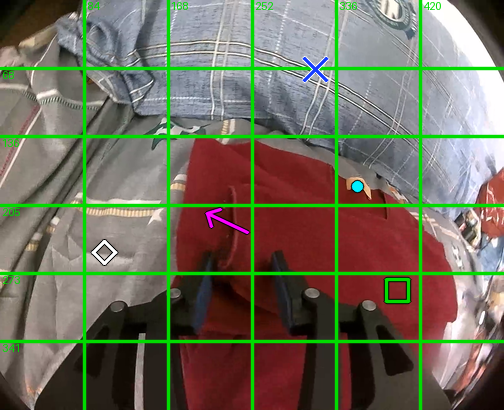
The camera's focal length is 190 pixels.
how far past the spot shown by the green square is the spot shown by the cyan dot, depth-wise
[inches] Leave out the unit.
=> 3.4
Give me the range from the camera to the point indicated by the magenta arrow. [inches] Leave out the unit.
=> 5.4
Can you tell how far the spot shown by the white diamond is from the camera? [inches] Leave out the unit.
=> 4.9
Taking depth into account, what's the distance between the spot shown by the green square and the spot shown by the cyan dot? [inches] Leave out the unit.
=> 5.6
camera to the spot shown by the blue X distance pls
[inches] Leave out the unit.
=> 8.0
